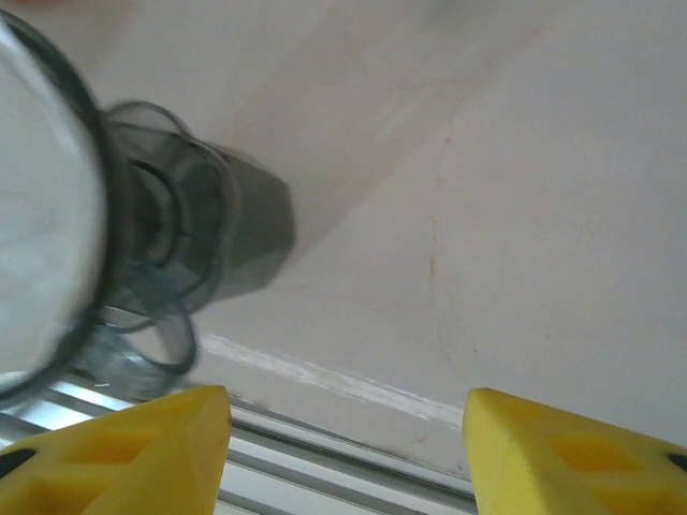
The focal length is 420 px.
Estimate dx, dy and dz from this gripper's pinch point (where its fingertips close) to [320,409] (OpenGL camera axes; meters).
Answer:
(-0.015, -0.063, -0.175)

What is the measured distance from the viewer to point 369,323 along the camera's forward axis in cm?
26.1

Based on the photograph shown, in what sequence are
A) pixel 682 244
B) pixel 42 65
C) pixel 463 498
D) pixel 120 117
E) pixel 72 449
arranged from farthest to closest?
1. pixel 463 498
2. pixel 682 244
3. pixel 120 117
4. pixel 42 65
5. pixel 72 449

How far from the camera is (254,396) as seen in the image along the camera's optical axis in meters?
0.276

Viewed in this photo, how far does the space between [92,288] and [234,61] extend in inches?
8.47

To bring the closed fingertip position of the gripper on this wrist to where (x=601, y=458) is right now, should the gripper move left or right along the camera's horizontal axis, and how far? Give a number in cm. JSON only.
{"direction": "right", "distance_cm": 4.1}

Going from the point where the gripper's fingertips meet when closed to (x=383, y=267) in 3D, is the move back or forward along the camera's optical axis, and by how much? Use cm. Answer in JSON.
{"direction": "forward", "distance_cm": 16.4}

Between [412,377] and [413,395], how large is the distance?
0.45 inches

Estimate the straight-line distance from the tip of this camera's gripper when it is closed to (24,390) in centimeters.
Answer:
7.6

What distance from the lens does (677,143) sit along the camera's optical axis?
0.745 feet

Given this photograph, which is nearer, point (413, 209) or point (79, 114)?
point (79, 114)

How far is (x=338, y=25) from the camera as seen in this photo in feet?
0.838

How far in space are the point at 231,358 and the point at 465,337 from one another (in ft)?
0.492

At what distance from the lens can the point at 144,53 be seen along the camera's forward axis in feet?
0.912

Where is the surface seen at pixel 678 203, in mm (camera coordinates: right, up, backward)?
(185, 30, -228)

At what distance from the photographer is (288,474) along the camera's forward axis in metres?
0.277

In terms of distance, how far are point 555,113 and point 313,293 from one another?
17.6 centimetres

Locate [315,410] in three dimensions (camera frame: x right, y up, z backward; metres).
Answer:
(-0.017, -0.098, -0.270)

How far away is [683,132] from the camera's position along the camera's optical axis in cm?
22.6

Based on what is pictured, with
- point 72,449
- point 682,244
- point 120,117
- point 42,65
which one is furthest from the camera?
point 682,244

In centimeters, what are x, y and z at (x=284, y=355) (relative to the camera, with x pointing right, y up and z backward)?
(-3.6, -6.3, -27.1)

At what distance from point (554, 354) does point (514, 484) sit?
20.0cm

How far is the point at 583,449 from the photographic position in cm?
7.0

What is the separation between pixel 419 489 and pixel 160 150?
242 millimetres

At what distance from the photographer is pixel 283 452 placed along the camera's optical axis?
0.906 feet

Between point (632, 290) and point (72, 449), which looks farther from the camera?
point (632, 290)

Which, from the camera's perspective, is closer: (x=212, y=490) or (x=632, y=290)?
(x=212, y=490)
